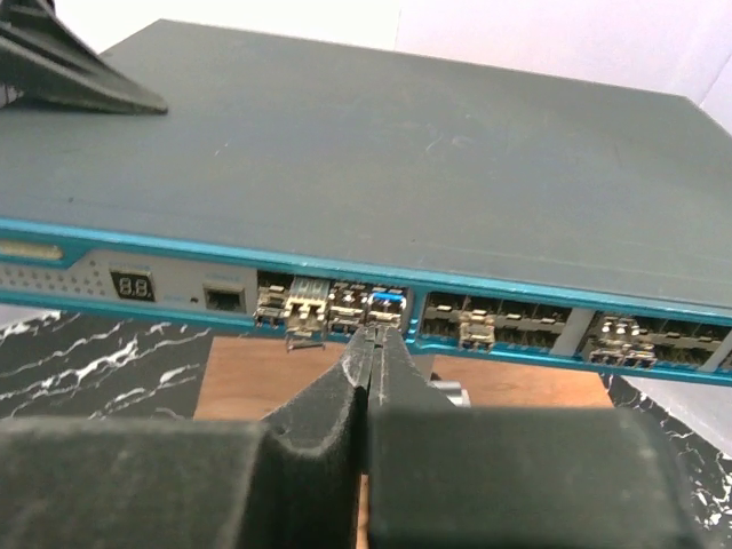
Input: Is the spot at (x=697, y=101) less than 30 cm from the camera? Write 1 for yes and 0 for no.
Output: 0
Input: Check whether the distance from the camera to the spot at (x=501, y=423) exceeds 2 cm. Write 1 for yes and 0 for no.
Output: 1
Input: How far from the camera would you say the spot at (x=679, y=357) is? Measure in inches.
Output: 8.1 in
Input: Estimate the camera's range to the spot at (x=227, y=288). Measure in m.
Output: 0.198 m
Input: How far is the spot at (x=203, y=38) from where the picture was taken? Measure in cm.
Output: 37.6 cm
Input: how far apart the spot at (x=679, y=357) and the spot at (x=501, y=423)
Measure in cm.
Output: 21.6 cm
